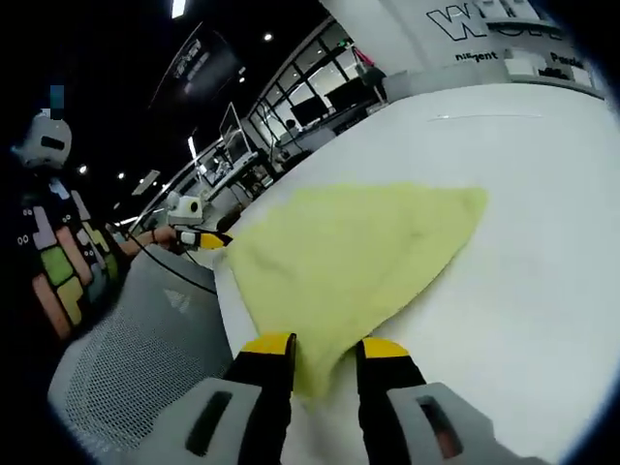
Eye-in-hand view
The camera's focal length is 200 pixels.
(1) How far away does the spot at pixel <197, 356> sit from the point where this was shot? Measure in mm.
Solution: The depth is 169 millimetres.
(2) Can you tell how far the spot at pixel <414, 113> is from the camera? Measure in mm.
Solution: It's about 497 millimetres away.
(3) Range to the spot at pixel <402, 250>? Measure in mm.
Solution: It's roughly 156 millimetres from the lens.
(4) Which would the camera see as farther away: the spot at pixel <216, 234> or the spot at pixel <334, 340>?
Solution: That would be the spot at pixel <216, 234>.
